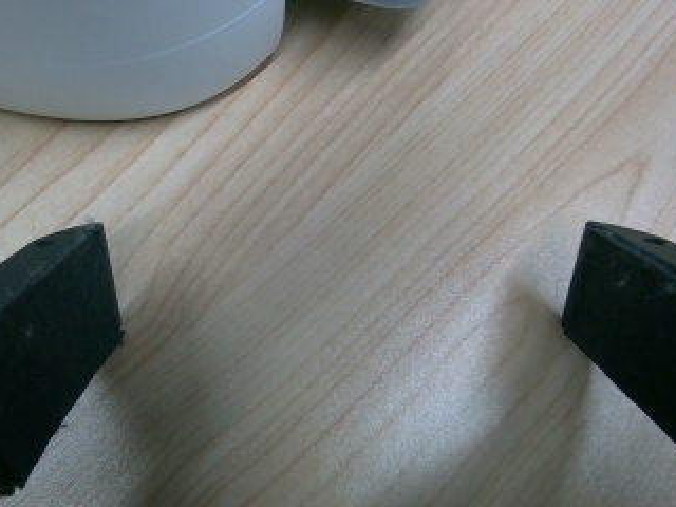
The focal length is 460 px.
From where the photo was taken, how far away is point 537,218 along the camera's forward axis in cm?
10.7

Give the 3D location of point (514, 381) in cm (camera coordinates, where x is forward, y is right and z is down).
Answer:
(9.3, 3.5, 2.5)

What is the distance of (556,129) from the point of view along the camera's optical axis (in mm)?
118

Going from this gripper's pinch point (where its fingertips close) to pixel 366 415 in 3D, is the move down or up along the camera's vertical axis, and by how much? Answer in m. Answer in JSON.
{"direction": "down", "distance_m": 0.024}

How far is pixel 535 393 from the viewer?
9.2cm

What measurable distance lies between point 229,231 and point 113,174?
0.105 ft

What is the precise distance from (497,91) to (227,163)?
7.2 centimetres

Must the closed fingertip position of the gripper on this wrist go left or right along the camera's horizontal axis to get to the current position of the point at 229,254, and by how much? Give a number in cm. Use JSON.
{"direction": "left", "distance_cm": 2.7}

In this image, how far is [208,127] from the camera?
4.35 inches

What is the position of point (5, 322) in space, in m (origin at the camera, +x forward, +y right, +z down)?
(0.054, -0.042, 0.009)

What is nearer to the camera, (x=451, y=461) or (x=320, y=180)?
(x=451, y=461)

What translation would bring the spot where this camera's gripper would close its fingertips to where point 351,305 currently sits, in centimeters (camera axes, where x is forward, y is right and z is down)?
(-1.7, 0.0, 0.4)

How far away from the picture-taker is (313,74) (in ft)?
0.391

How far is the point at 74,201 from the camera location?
0.330 feet

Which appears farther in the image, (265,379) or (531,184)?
(531,184)

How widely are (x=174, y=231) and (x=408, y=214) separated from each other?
5.3 cm

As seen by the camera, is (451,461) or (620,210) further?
(620,210)

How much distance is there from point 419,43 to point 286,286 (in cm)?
7.8

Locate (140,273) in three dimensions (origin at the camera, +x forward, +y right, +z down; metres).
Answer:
(0.095, -0.042, 0.004)

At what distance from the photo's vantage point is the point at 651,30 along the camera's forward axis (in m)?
0.133

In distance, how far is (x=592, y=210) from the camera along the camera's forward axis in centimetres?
10.9

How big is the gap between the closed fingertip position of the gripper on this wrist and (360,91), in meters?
0.048

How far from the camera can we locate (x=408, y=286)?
0.099m

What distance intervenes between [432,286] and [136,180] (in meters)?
0.071

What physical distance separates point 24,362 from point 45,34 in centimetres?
6.2
